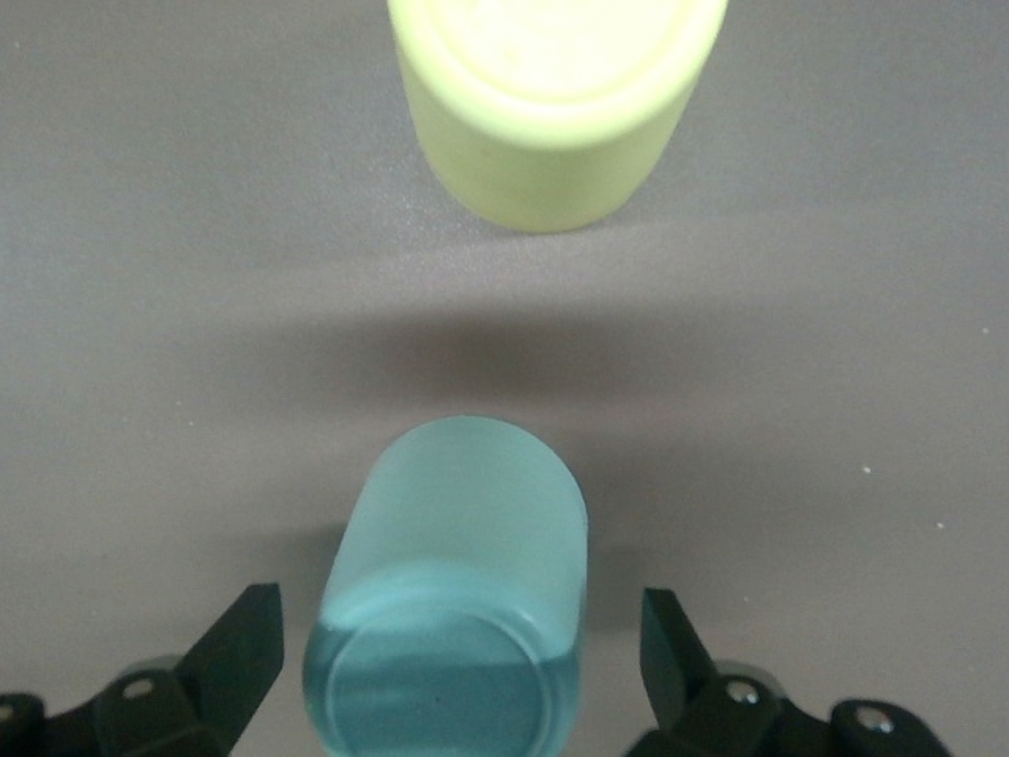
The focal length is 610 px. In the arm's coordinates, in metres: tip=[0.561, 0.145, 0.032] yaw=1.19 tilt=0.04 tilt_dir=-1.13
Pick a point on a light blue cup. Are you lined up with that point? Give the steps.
Light blue cup: at (443, 653)
Where the gripper would land: (468, 603)
Offset right in the image ≈ 0.000 m
Offset up in the image ≈ 0.016 m, ignoring height (the point only appears below the landing spot because of the viewpoint)
Image right, in the arm's axes = (cos(yaw), sin(yaw)) = (cos(1.19), sin(1.19)) = (0.372, 0.928)
Image up, in the arm's axes = (-sin(yaw), cos(yaw)) = (-0.928, 0.372)
Move = offset right · image right + offset up · image up = 0.000 · (0.372, 0.928) + 0.016 · (-0.928, 0.372) = (-0.015, 0.006) m
Goal = tip + move = (0.561, 0.145) + (-0.015, 0.006) = (0.546, 0.151) m
Distance to move = √((-0.015)² + 0.006²) = 0.016 m
Lined up (within 0.02 m)? 0.016 < 0.02, so yes
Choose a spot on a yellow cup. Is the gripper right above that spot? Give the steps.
Yellow cup: at (547, 103)
Where the gripper would land: (468, 603)
Offset right in the image ≈ 0.020 m
Offset up in the image ≈ 0.112 m
Image right, in the arm's axes = (cos(yaw), sin(yaw)) = (cos(1.19), sin(1.19)) = (0.372, 0.928)
Image up, in the arm's axes = (-sin(yaw), cos(yaw)) = (-0.928, 0.372)
Move = offset right · image right + offset up · image up = 0.020 · (0.372, 0.928) + 0.112 · (-0.928, 0.372) = (-0.096, 0.060) m
Goal = tip + move = (0.561, 0.145) + (-0.096, 0.060) = (0.465, 0.205) m
Distance to move = √((-0.096)² + 0.060²) = 0.113 m
Lined up (within 0.02 m)? 0.113 ≥ 0.02, so no
